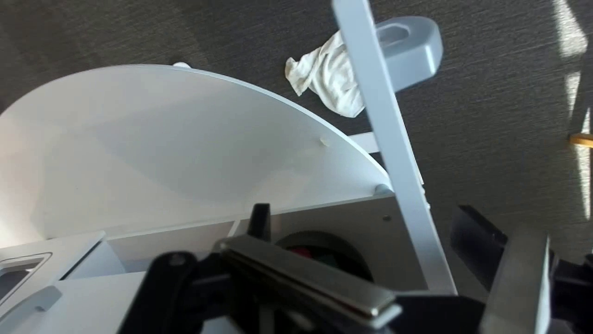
Determine whether the point at 99,31 is positioned farther from the camera than the point at 54,168. True or false?
Answer: True
How far away does the point at 538,166 sit from the point where this was shot in meters? No need to be exact. Leave out the unit.
Answer: 1.3
If I'm looking through this camera, how far away is the point at 516,222 in meters? No need to be exact. Leave out the unit.
Answer: 1.4
Give me the depth of the point at 277,55. I need it in meters. No need to be exact. Leave out the unit.
Answer: 1.2
Depth to the point at 471,172, please. I need it in meters. No need to be exact. Leave out the unit.
Answer: 1.3
What's the spatial distance between the point at 54,168 and the point at 538,166 in meters? No need to be exact. Leave out the unit.
Answer: 1.5
Calculate the distance from the point at 465,202 to the point at 277,55. I need it in meters. No need to be exact. Leave out the unit.
Answer: 0.9
